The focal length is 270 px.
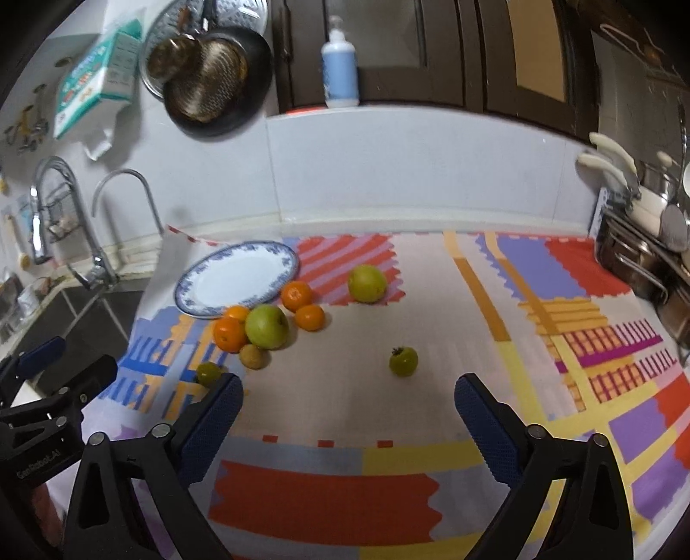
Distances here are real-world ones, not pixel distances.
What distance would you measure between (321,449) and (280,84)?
57.5 cm

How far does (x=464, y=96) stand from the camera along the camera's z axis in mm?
375

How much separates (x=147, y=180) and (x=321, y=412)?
59.1 centimetres

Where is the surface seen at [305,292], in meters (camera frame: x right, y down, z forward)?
(-0.054, -0.005, 0.325)

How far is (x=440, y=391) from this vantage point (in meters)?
0.234

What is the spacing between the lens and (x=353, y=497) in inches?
6.32

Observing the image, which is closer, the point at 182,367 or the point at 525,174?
the point at 182,367

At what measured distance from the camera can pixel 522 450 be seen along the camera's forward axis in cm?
5.6

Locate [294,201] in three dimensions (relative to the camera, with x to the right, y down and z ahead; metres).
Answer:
(-0.102, -0.178, 0.468)

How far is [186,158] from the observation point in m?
0.404

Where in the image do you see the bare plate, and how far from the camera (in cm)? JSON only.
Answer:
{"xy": [237, 280], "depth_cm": 41.0}

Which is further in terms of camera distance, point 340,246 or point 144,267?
point 144,267

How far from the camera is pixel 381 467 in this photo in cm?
18.1

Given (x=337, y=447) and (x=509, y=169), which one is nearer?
(x=337, y=447)

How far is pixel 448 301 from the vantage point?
1.114 ft

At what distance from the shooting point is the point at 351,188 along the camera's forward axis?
45.1cm

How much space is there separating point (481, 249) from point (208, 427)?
49.4 cm

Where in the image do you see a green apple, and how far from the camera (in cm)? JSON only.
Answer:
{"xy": [267, 326], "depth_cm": 26.8}

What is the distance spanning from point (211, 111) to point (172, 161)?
0.160 meters
